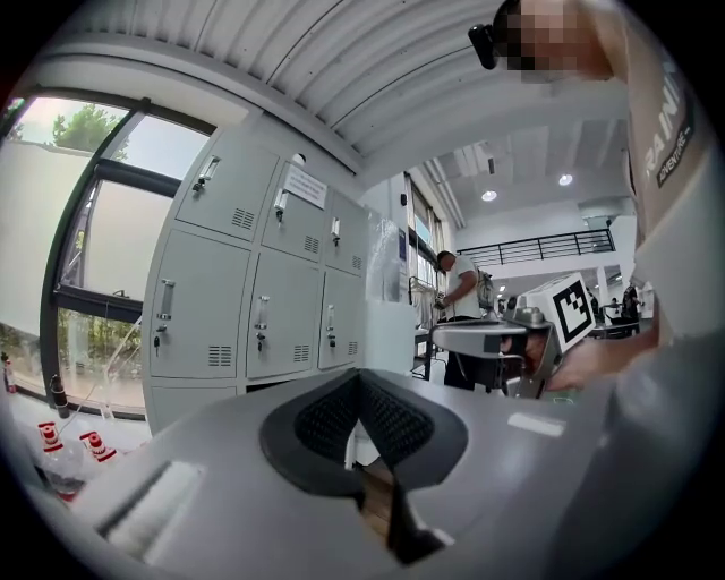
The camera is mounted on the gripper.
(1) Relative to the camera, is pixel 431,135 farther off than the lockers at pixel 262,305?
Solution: yes
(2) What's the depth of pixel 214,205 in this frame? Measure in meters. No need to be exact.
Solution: Looks like 0.42 m.
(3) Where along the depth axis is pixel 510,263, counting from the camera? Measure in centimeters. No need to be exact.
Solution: Approximately 549 cm.
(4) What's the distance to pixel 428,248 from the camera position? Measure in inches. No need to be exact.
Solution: Around 168 in.
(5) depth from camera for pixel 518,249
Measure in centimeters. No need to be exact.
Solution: About 534 cm.
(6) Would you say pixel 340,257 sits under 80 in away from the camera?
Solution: yes
